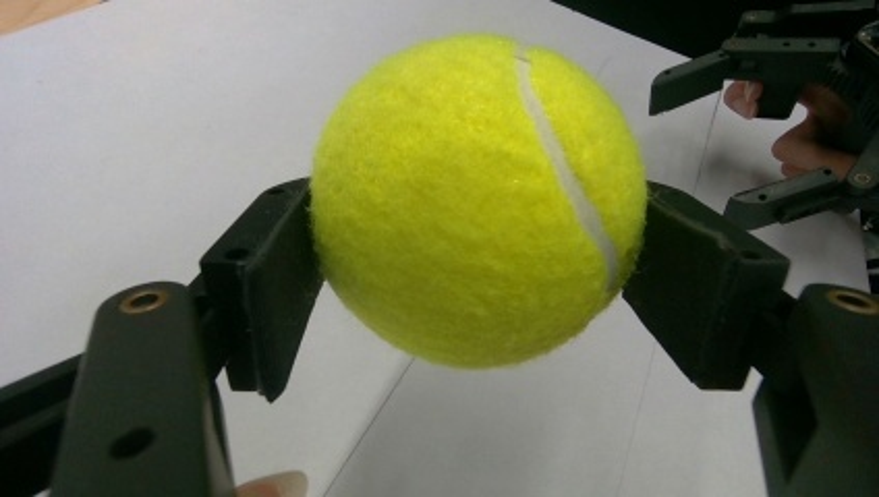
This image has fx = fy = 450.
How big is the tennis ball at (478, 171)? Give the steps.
Physical size ≈ 5.8 cm
Edge pixels: (478, 36), (478, 367)
Apparent size = 367 - 36 = 331 px
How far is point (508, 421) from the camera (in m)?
0.177
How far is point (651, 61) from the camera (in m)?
0.394
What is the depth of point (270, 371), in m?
0.080
